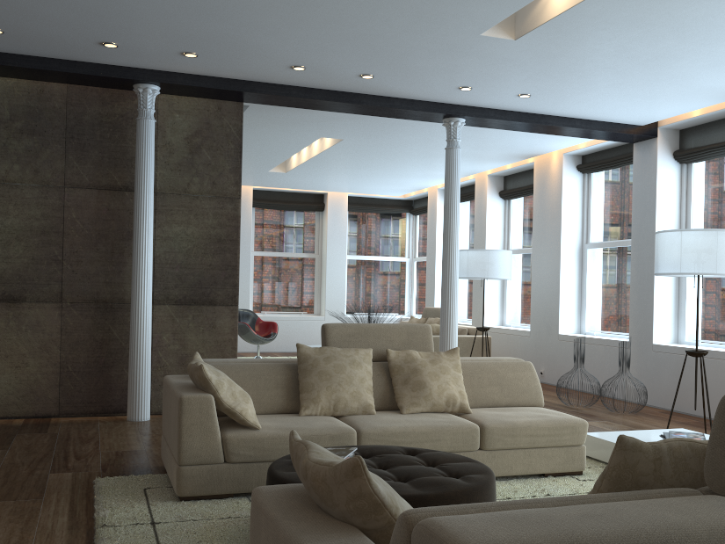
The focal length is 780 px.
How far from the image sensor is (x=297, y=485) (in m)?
2.27

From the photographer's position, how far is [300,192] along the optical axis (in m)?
14.8

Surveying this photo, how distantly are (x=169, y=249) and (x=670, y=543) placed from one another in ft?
20.0

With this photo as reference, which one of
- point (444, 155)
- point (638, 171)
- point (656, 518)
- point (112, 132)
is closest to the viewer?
point (656, 518)

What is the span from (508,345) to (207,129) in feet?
19.1

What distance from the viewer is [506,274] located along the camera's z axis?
983 centimetres

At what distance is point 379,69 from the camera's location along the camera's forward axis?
21.3 feet

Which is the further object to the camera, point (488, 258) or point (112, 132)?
point (488, 258)

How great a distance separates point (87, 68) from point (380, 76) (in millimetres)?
2423

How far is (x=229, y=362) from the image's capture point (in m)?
4.97

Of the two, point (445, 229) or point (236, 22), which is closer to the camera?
point (236, 22)

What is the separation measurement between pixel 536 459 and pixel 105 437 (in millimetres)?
3256

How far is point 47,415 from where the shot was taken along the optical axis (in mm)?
6739

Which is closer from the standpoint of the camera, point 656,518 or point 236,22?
point 656,518

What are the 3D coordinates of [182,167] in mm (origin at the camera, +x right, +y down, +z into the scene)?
(-1642, -952, 7150)

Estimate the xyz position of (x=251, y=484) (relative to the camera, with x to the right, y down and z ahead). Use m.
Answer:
(-0.60, 1.16, 4.23)

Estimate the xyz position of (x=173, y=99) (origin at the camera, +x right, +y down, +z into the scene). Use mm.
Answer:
(-1715, -1563, 7136)

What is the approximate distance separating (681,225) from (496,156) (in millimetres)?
2774

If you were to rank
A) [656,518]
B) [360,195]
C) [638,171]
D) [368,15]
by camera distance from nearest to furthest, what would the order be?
[656,518] → [368,15] → [638,171] → [360,195]

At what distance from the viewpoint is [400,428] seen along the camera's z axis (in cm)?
453

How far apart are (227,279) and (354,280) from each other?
797cm

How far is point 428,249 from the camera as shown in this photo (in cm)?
1401

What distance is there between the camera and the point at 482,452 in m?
4.70
